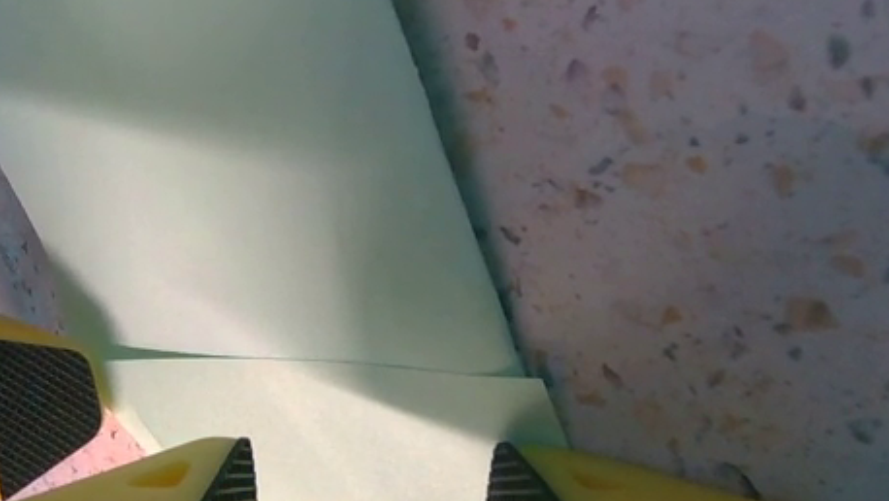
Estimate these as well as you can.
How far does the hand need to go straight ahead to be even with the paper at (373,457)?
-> 0.010 m
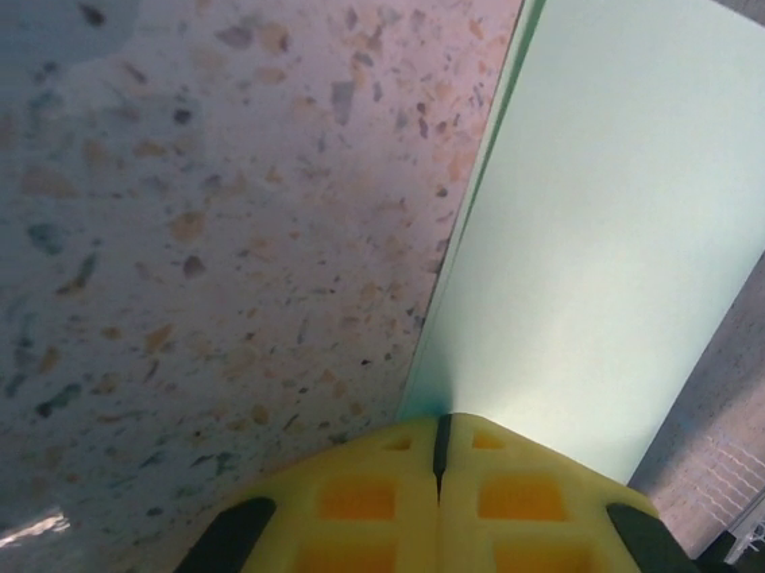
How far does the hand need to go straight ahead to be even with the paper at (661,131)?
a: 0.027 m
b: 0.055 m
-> a
